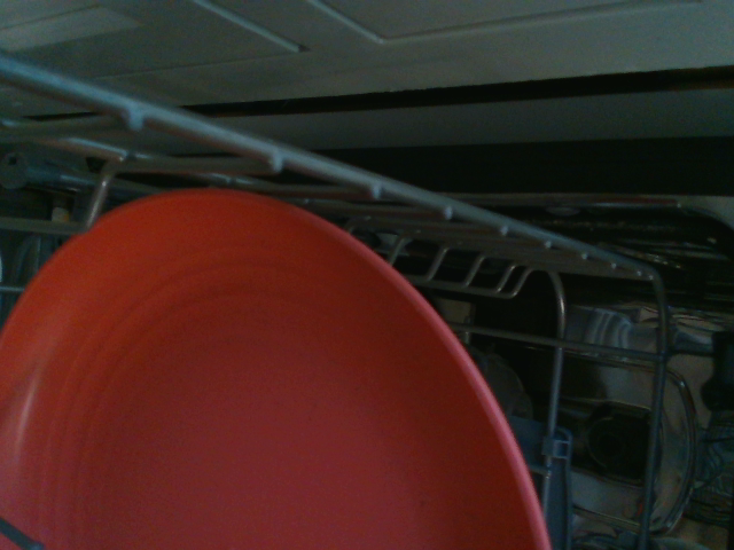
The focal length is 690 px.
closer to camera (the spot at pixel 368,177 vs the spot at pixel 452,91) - the spot at pixel 368,177
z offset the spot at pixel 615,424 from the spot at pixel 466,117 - 59.3 centimetres
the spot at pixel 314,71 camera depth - 35.4 centimetres
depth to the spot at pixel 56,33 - 34.4 centimetres
